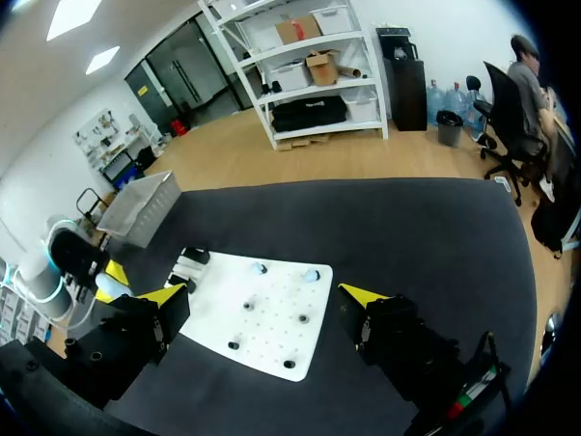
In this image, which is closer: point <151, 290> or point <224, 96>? point <151, 290>
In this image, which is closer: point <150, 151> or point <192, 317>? point <192, 317>
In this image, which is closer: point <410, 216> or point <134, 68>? point <410, 216>
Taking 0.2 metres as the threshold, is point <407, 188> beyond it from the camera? yes
